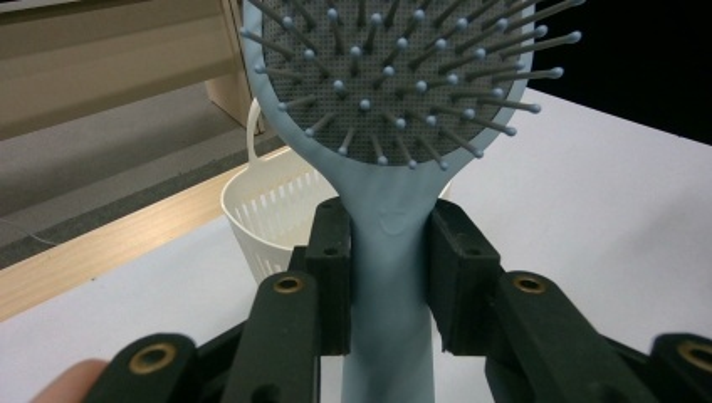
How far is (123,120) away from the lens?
80.67 inches

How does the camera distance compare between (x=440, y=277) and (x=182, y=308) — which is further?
(x=182, y=308)

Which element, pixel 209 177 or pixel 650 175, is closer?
pixel 650 175

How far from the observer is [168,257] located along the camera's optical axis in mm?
330

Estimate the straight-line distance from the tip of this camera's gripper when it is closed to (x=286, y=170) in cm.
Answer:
17.6

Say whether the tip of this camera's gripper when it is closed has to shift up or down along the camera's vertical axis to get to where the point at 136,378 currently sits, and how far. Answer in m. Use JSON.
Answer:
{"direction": "down", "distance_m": 0.018}

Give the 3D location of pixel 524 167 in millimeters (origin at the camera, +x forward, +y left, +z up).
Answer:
(419, -194, 40)

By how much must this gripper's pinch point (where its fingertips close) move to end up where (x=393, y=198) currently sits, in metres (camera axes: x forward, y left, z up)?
(-0.026, 0.001, 0.008)

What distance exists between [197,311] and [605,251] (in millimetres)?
352

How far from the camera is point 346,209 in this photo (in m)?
0.092

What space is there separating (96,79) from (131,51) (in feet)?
0.554

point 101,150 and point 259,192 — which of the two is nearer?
point 259,192

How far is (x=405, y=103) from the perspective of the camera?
8.2cm

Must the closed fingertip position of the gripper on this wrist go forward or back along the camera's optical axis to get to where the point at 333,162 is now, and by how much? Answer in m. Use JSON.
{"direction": "back", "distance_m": 0.028}

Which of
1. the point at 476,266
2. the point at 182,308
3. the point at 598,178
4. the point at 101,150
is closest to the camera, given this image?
the point at 476,266

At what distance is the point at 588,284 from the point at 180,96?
8.125ft

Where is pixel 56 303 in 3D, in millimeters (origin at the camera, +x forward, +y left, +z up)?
(296, 245, -83)

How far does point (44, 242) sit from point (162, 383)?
1.709 meters

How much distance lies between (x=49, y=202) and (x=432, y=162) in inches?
75.77

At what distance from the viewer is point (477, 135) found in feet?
0.276

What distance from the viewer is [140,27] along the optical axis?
1360 mm

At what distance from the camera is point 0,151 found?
1.807 meters

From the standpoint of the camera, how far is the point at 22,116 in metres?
1.284

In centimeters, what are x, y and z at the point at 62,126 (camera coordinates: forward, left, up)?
(200.0, 162.4, 41.7)

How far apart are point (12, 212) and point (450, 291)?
1.970 m

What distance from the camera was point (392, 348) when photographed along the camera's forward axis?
0.093 meters

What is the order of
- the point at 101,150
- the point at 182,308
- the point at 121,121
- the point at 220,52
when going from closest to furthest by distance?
the point at 182,308 < the point at 220,52 < the point at 101,150 < the point at 121,121
